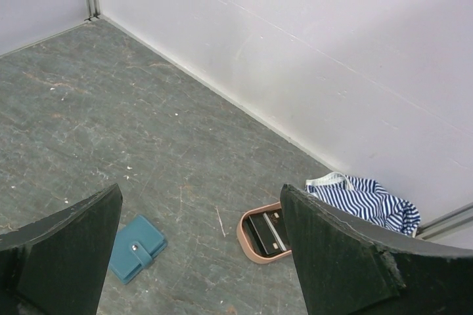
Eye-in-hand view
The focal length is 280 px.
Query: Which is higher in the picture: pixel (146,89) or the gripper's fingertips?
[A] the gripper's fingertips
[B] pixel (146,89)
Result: B
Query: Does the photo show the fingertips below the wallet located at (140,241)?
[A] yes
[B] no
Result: B
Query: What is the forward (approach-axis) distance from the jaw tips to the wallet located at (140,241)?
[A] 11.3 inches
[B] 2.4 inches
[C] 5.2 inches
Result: C
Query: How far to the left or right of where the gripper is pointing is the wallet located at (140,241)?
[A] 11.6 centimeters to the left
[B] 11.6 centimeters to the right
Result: A
